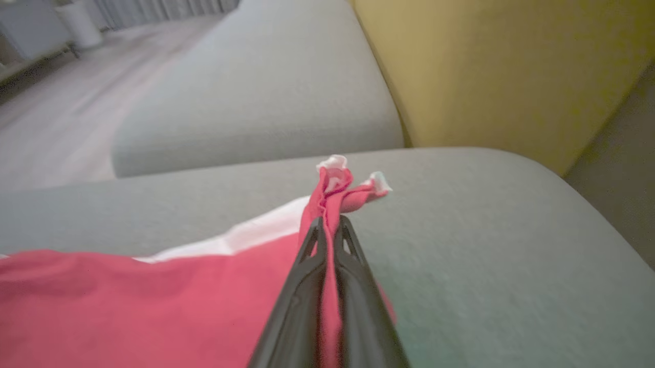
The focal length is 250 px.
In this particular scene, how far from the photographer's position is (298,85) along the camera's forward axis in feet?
1.58

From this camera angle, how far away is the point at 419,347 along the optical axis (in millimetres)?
158

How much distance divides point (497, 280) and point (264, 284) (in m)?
0.17

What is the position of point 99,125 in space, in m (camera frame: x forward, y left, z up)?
(1.217, 1.142, 0.391)

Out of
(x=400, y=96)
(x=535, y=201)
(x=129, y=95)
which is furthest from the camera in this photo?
(x=129, y=95)

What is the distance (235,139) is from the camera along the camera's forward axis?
429mm

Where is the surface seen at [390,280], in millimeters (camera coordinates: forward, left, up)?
(188, -47, -57)

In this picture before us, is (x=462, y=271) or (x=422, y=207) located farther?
(x=422, y=207)

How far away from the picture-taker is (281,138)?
1.404ft

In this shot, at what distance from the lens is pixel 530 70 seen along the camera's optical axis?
1.062ft

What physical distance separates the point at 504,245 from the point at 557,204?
100 millimetres

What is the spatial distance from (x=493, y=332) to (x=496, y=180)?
17.4 cm

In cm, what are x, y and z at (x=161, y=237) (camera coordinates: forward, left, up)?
(22.8, 15.2, -3.0)

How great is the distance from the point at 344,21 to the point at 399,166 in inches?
28.97

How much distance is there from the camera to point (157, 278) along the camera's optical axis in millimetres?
161

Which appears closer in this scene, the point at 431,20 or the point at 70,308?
the point at 70,308

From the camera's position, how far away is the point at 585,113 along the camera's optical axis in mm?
372

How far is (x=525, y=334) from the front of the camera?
161 mm

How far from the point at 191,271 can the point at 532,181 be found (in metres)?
0.34

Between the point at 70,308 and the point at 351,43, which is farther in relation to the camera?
the point at 351,43

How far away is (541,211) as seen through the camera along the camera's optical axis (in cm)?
23.9

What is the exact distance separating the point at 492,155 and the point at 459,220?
0.15 metres

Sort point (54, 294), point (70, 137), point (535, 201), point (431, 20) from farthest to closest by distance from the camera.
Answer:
point (70, 137) > point (431, 20) > point (535, 201) > point (54, 294)
